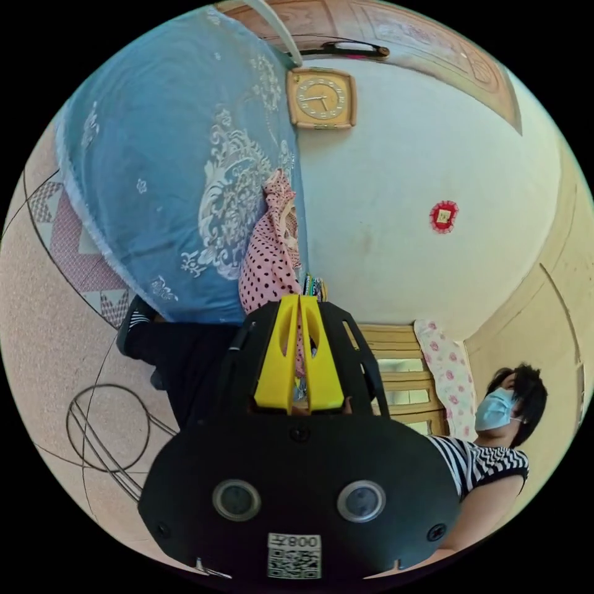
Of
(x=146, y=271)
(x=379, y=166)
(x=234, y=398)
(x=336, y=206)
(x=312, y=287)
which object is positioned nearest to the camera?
(x=234, y=398)

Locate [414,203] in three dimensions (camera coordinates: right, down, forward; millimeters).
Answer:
(777, -663, 903)

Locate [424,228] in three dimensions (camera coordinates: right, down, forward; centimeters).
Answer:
(92.6, -54.8, 102.3)

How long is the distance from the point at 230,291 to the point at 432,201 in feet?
4.392

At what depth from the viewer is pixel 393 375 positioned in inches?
63.89

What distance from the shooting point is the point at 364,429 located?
4.7cm

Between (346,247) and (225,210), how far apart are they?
3.805ft

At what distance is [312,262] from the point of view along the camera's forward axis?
1.447 meters

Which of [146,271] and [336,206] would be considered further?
[336,206]

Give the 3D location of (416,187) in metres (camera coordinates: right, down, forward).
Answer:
(0.754, -0.732, 0.818)

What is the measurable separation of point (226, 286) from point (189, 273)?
7.7 centimetres

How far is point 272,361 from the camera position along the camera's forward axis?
7.7 centimetres

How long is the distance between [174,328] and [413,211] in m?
1.420

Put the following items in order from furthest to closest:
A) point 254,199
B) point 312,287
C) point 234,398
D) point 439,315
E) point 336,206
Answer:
point 439,315, point 312,287, point 336,206, point 254,199, point 234,398

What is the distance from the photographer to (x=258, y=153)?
36.0cm

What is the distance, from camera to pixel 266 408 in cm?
6.1

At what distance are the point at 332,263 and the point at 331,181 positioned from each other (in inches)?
26.26

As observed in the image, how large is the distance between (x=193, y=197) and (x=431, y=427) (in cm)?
235.7

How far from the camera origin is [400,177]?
80.2 centimetres

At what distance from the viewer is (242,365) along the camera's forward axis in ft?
0.242

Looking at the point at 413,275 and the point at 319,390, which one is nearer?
the point at 319,390

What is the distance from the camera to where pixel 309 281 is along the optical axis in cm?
131.6

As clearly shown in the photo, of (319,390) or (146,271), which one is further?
(146,271)
